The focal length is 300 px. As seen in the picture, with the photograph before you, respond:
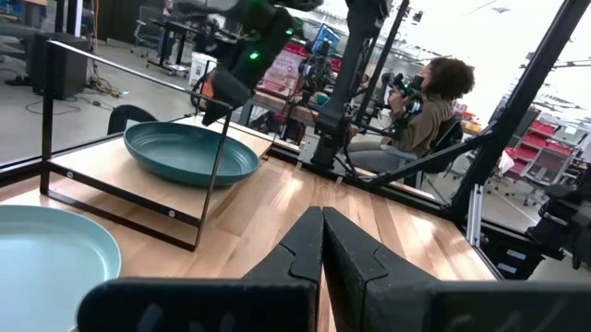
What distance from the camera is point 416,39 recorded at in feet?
14.501

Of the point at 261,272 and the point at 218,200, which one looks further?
the point at 218,200

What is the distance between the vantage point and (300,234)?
0.263ft

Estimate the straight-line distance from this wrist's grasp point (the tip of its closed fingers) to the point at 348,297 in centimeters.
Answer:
4.0

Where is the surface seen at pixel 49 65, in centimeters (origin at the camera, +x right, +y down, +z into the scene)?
(-26.1, -10.9, 31.1)

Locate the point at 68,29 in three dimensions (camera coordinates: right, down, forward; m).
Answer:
(-2.719, -1.647, 3.513)

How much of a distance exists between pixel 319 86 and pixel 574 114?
12.651 feet

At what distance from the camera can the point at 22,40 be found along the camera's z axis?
3.095m

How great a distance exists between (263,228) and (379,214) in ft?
0.982

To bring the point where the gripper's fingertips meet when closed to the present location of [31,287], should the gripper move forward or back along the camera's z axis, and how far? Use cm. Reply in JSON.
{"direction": "forward", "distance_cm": 14.5}

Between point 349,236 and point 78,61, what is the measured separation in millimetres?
4176

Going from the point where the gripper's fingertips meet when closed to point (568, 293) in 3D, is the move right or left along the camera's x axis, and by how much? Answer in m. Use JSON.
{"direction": "right", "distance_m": 0.022}

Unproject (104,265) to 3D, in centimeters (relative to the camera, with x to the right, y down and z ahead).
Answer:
(-19.0, 9.6, 29.3)

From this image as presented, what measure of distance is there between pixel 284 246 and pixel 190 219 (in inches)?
11.97

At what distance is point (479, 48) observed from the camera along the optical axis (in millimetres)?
4207

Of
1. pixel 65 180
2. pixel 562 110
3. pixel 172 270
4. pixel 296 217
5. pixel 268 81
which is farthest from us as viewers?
pixel 562 110

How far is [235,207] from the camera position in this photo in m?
0.488

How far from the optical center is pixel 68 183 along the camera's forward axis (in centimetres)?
39.8

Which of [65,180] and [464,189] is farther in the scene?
[464,189]

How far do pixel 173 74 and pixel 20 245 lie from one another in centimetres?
562.4

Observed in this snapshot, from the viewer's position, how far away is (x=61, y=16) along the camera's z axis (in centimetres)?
342.8

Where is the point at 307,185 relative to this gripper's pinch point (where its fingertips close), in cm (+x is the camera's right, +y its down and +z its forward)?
(1.3, 2.0, 56.3)

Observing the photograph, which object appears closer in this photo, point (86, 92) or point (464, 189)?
point (464, 189)

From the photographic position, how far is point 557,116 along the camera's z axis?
12.672ft

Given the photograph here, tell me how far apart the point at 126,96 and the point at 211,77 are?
160.23 inches

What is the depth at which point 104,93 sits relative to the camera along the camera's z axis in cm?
366.9

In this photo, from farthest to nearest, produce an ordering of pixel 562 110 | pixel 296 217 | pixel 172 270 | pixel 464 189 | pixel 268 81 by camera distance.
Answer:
pixel 562 110 > pixel 268 81 > pixel 464 189 > pixel 296 217 > pixel 172 270
